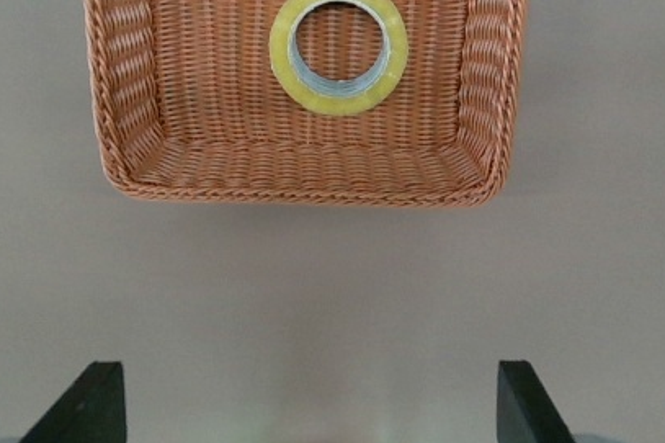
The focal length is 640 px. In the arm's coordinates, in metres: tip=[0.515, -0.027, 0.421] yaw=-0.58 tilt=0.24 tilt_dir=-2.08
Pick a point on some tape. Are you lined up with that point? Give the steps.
Tape: pixel (339, 48)
Spot straight below the gripper: (331, 53)
Error right in the picture ~ 0.006 m
Error up in the picture ~ 0.005 m
Picture right, in the arm's axes = (cos(yaw), sin(yaw)) = (cos(-0.58), sin(-0.58)) = (0.836, -0.548)
Picture up, in the arm's axes = (-sin(yaw), cos(yaw)) = (0.548, 0.836)
Move = error right * picture right + error up * picture up = 0.006 * (0.836, -0.548) + 0.005 * (0.548, 0.836) = (0.008, 0.001) m
Target = tip + move = (0.515, -0.027) + (0.008, 0.001) = (0.523, -0.026) m
Length of the move = sqrt(0.008**2 + 0.001**2) = 0.008 m
Lined up (within 0.02 m)? 0.008 < 0.02, so yes
